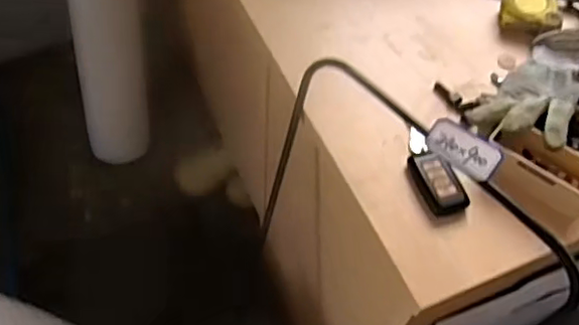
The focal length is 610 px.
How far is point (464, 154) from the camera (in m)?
0.55
